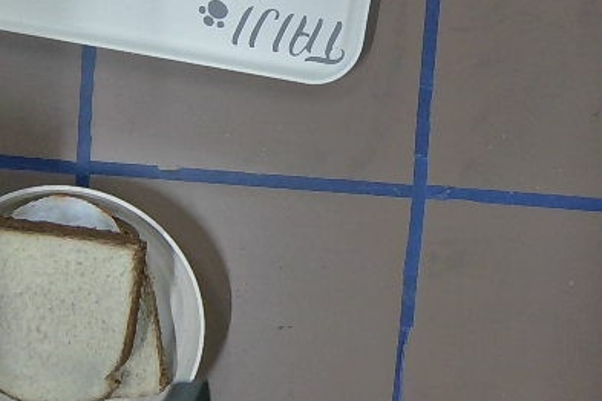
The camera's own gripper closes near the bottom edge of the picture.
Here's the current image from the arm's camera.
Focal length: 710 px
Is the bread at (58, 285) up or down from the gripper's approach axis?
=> Down.
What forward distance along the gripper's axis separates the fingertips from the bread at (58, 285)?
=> 0.313 m.
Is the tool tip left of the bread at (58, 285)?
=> No.
